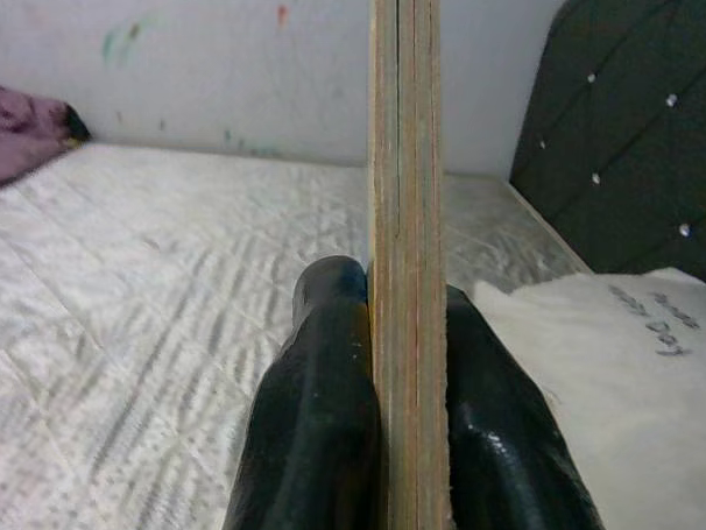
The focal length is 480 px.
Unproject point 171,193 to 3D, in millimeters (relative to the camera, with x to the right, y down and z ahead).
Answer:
(-421, -165, 1095)

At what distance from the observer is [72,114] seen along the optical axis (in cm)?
126.5

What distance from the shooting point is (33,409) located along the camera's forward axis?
1.784 feet

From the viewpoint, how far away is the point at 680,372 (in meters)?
0.478

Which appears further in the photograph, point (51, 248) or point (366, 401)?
point (51, 248)

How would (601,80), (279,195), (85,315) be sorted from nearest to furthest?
1. (85,315)
2. (601,80)
3. (279,195)

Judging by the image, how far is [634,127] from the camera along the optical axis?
882 mm

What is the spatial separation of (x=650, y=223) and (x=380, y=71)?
91.1 centimetres

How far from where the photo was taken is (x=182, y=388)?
59.4 centimetres

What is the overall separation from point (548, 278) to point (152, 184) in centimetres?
91.7

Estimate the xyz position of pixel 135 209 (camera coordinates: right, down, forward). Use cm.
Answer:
(-46.6, -12.0, 101.1)

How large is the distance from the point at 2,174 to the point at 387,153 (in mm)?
1259

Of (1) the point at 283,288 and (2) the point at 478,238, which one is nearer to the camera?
(1) the point at 283,288

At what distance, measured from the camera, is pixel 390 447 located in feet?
0.209

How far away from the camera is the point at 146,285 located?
30.48 inches

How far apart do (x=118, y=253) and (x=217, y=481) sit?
20.47 inches

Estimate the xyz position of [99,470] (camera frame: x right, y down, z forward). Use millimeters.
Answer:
(-261, 211, 487)

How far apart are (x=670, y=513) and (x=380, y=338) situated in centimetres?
45.4

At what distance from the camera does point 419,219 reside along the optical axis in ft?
0.236

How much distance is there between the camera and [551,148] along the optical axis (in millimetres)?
1175

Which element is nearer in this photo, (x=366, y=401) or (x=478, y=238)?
(x=366, y=401)

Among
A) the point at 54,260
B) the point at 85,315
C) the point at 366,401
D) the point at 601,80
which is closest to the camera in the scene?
the point at 366,401

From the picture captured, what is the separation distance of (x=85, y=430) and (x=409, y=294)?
0.579 m
